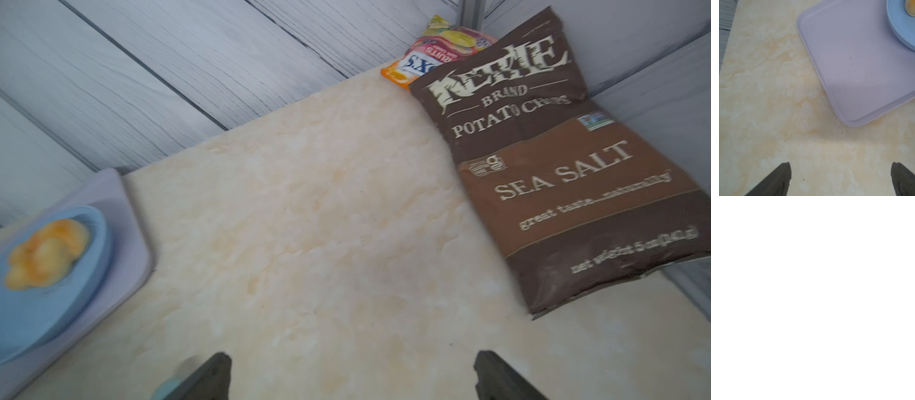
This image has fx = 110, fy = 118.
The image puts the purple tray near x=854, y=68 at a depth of one hundred ninety-nine millimetres.
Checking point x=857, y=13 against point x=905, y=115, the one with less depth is point x=905, y=115.
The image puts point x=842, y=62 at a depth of two hundred nine millimetres.
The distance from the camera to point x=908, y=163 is one hundred forty-three millimetres.
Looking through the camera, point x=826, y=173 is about one hundred seventy-four millimetres away.
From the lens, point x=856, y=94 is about one hundred eighty-seven millimetres away.
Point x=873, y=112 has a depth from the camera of one hundred seventy millimetres.
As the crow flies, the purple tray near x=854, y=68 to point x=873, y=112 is eighty-three millimetres.
